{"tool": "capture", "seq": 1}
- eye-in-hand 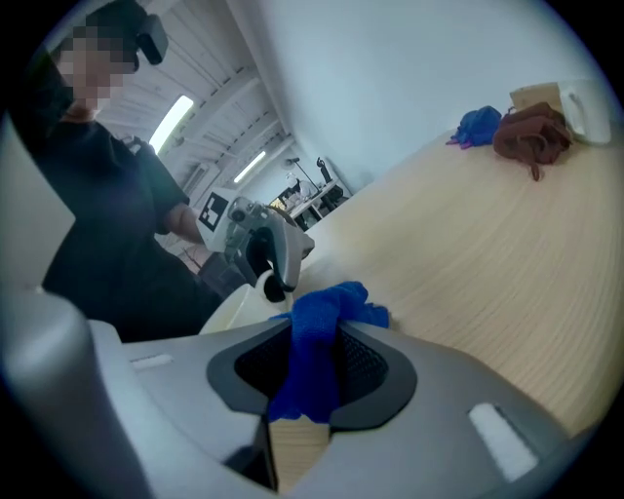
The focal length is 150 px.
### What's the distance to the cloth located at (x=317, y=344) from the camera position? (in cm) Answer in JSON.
{"answer_cm": 8.8}

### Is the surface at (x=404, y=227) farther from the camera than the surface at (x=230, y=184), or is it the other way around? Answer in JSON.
{"answer": "surface at (x=230, y=184)"}

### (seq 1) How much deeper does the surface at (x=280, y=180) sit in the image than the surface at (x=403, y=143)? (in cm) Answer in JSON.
{"answer_cm": 326.3}

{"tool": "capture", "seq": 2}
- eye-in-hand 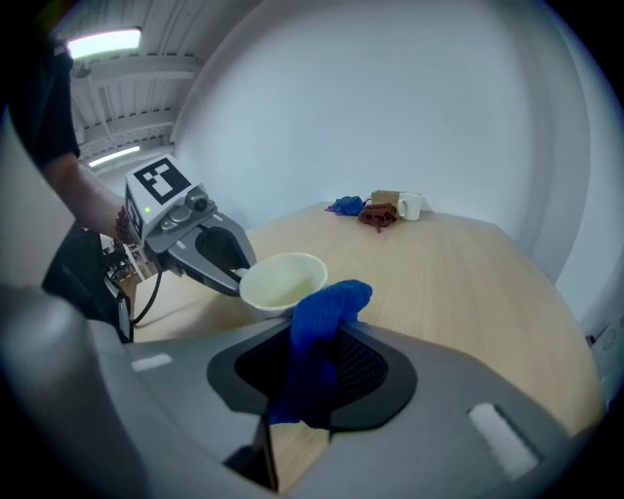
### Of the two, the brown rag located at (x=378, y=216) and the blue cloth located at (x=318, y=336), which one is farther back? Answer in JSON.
{"answer": "brown rag"}

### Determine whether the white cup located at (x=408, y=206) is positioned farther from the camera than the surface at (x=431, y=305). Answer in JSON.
{"answer": true}

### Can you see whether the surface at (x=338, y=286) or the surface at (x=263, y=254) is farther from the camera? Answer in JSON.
{"answer": "surface at (x=263, y=254)"}

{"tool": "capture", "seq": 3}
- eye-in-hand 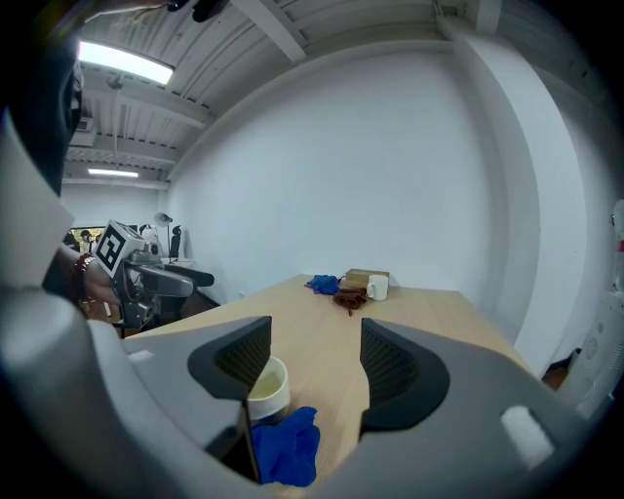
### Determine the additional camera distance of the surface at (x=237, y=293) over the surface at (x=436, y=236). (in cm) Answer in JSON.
{"answer_cm": 86.9}

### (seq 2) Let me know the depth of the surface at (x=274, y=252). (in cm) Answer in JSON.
{"answer_cm": 38.8}

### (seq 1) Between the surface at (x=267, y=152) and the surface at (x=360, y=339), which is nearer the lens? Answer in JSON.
{"answer": "surface at (x=360, y=339)"}

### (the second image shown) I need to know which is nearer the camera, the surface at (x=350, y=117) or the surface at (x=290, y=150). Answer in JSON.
{"answer": "surface at (x=350, y=117)"}

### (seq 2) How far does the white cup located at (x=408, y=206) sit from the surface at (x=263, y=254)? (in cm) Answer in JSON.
{"answer_cm": 53.8}

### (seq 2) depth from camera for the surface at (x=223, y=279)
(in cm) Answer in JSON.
{"answer_cm": 15.0}

